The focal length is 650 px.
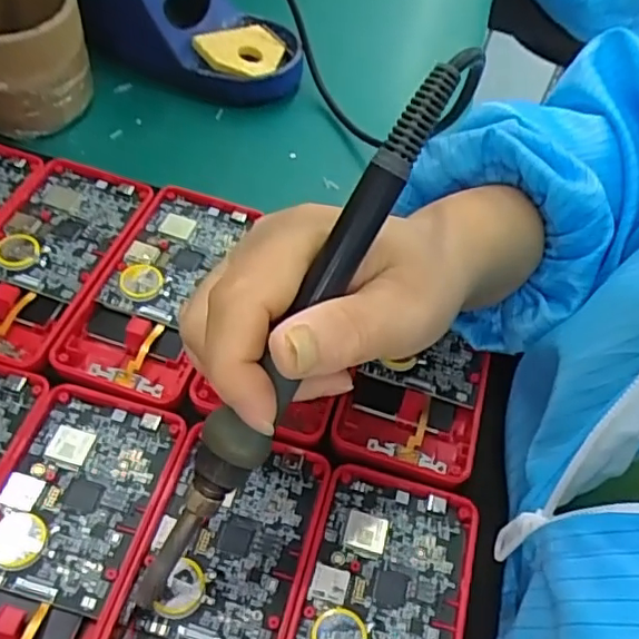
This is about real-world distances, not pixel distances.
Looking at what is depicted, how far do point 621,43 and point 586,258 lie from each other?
0.142 m

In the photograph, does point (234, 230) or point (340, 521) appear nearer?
point (340, 521)

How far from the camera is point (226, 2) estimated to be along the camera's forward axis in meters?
0.459

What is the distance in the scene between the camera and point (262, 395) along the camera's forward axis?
7.66 inches

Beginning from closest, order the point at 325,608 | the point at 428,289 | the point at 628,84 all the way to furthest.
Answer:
the point at 428,289, the point at 325,608, the point at 628,84

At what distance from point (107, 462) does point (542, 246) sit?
20.7 centimetres

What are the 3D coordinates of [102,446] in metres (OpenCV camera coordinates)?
(-0.091, 0.053, 0.274)

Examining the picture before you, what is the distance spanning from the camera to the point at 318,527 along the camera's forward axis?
26.2 centimetres

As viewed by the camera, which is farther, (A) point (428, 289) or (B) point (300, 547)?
(B) point (300, 547)

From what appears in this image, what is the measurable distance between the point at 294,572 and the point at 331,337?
11.2 cm

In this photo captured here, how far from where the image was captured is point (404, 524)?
0.875 feet

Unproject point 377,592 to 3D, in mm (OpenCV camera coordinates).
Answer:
(22, 105, 250)

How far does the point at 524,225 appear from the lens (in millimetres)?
280

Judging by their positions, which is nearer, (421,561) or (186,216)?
(421,561)

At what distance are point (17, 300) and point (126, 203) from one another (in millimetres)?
80

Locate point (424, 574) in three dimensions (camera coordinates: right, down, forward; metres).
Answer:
(0.041, 0.100, 0.256)

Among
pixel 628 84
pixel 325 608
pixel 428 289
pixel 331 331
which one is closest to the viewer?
pixel 331 331

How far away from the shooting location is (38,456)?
26.8 cm

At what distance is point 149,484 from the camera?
0.267 m

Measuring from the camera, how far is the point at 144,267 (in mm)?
323

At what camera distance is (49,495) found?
25.8 centimetres

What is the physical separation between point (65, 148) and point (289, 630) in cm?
31.6

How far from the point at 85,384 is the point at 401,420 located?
141mm
